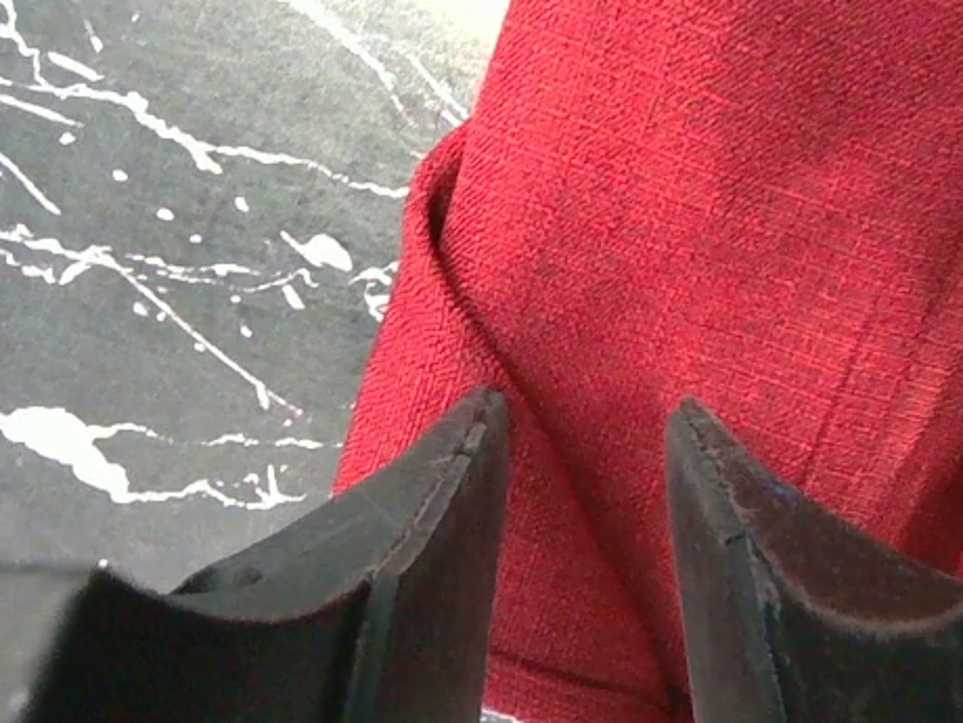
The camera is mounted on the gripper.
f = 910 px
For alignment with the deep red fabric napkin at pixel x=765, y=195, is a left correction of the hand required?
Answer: No
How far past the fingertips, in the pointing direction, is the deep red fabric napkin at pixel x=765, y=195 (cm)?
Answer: 3.0
